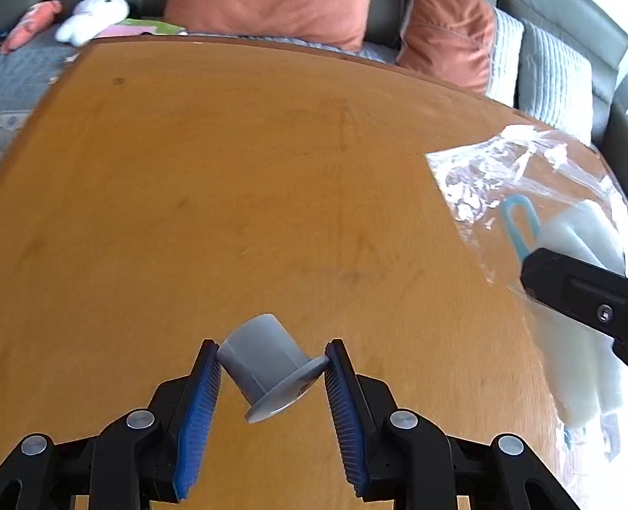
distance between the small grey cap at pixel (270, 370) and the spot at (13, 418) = 15.4 cm
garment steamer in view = no
